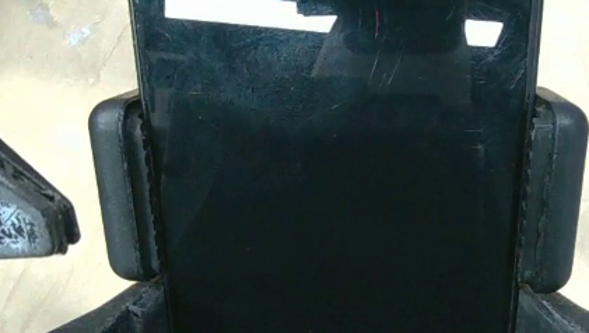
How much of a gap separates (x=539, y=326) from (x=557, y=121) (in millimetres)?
37

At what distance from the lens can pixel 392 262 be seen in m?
0.116

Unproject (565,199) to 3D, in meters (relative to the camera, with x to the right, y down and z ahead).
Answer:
(0.050, 0.006, 0.108)

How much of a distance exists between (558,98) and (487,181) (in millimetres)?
20

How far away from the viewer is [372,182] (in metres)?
0.113

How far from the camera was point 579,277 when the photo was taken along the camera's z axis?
30.4 centimetres

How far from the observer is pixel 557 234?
0.109 metres

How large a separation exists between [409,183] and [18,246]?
110mm

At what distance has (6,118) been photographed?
443 mm

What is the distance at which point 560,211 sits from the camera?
10.8 centimetres

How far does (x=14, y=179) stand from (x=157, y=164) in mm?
72

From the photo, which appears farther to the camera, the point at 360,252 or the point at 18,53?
the point at 18,53

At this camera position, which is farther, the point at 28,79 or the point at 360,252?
the point at 28,79

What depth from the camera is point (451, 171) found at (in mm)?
111

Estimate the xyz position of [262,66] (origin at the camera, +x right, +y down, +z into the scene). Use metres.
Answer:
(-0.005, -0.018, 0.111)

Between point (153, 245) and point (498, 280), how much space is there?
0.222 feet

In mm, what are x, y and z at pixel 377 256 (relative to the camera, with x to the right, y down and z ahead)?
(16, 18, 117)

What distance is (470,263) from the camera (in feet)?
0.375

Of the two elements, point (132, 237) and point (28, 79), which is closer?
point (132, 237)

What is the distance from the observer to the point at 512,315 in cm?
11.6

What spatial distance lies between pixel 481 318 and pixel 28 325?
1.233 feet
